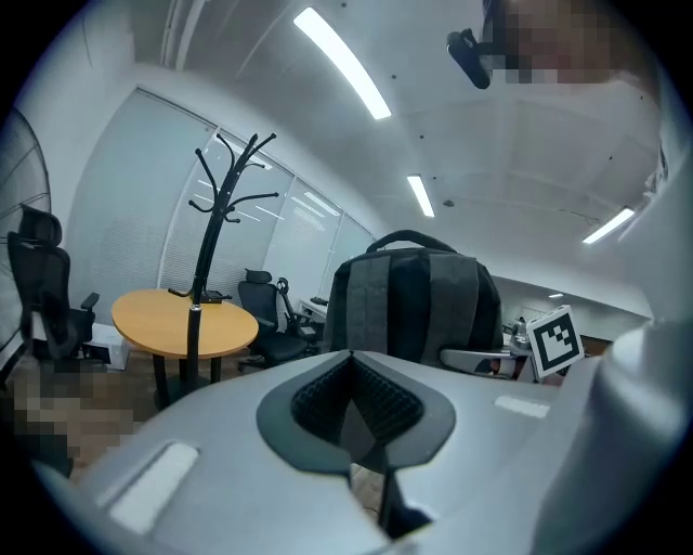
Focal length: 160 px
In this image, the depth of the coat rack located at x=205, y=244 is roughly 47.3 cm.
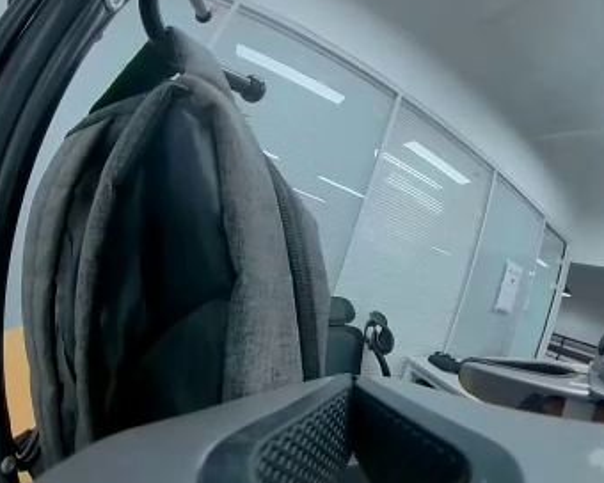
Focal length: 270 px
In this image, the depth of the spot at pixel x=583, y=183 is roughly 217.7 cm.
